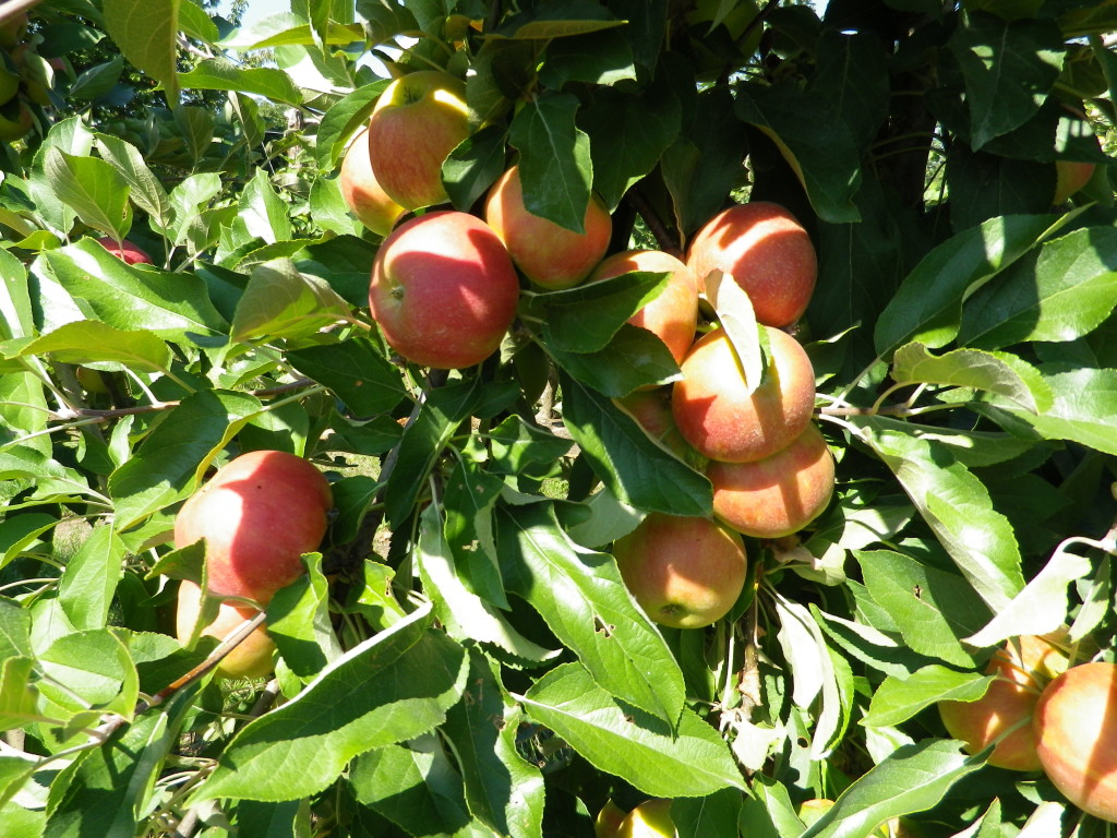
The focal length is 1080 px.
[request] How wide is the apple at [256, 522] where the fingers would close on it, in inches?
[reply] 2.8 in
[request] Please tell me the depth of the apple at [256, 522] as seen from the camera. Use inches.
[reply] 19.3 in
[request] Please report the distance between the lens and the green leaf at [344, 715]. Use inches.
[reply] 17.0 in
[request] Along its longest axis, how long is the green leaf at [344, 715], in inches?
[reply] 4.8 in
